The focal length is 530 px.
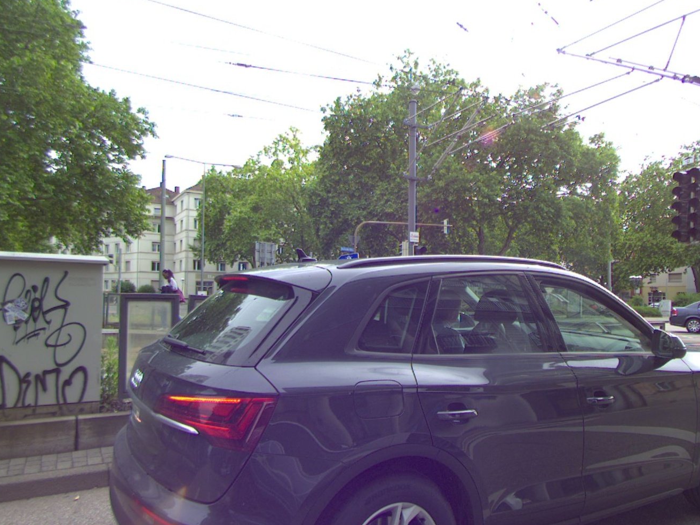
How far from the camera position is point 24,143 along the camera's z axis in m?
25.2

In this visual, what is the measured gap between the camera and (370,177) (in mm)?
45892

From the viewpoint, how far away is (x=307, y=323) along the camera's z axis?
213 centimetres

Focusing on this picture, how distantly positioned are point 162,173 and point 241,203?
28702 millimetres

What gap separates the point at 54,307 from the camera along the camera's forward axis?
421 cm

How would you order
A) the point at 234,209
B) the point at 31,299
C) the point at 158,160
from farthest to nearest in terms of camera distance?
the point at 234,209 → the point at 158,160 → the point at 31,299

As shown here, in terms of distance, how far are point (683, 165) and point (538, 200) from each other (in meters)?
26.8

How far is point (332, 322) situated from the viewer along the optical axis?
2168mm

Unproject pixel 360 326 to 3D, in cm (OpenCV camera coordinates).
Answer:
(5, 26, 220)

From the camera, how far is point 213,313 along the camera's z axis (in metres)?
3.11

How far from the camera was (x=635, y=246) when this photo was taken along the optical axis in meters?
73.8

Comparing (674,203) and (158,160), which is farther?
(158,160)

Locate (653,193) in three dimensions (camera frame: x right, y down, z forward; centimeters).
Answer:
(4134, -900, 7069)

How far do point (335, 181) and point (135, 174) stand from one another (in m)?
22.1

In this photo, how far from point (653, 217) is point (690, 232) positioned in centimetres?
7407

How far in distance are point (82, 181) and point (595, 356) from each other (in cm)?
3298

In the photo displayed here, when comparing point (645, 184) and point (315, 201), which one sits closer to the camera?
point (315, 201)

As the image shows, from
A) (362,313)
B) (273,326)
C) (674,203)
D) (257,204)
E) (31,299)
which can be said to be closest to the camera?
(273,326)

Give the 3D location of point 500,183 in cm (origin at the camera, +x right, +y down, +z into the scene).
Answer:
(1060, -530, 3698)

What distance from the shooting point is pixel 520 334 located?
9.06 ft

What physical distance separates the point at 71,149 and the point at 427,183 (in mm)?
22657

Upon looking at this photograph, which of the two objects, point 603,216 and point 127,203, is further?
point 603,216

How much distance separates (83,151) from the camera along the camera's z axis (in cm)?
3236
